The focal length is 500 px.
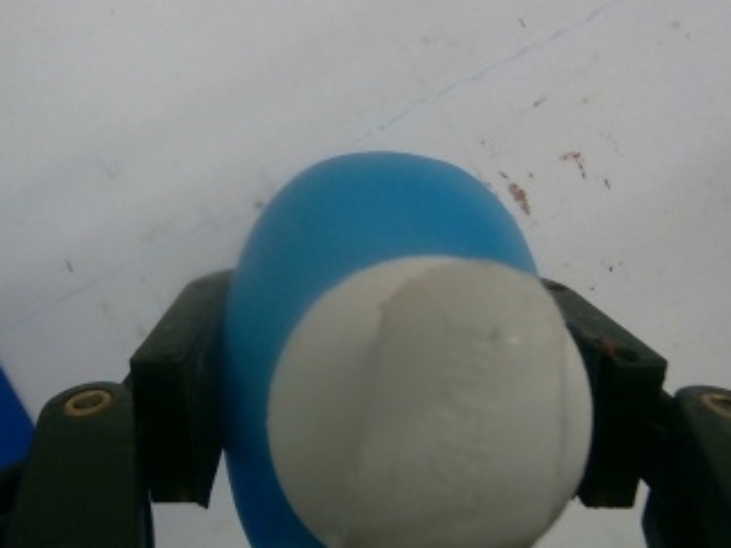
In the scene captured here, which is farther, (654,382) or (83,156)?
(83,156)

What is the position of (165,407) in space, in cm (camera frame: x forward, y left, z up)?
(6.8, 2.8, -1.9)

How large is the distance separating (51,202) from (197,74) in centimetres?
9.2

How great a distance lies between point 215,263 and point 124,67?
10.3 cm

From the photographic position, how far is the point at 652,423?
7.7 centimetres

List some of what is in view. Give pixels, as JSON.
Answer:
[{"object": "blue bottle", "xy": [355, 229]}]

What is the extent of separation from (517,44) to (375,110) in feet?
0.252

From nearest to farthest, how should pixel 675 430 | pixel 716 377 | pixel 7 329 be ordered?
1. pixel 675 430
2. pixel 7 329
3. pixel 716 377

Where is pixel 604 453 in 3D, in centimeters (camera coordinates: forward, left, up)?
(7.8, -3.6, -2.7)

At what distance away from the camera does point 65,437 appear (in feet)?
0.191

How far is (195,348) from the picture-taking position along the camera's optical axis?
0.240 ft

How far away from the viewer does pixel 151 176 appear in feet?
0.746

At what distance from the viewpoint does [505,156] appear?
0.807ft

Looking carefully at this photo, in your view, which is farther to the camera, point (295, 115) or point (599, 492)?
point (295, 115)

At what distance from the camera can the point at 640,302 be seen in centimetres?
25.3

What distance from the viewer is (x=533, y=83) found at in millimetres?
248

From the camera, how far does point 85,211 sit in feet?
0.734

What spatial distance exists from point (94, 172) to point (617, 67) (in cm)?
25.8
